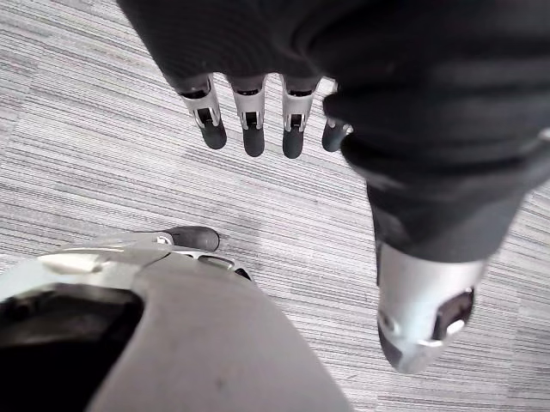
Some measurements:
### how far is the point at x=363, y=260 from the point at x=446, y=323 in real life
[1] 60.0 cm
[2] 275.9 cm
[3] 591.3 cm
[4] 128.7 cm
[1] 60.0 cm

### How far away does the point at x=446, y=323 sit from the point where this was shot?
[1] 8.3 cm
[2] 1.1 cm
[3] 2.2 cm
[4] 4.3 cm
[1] 8.3 cm

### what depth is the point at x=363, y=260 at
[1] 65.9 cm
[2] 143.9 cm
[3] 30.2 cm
[1] 65.9 cm

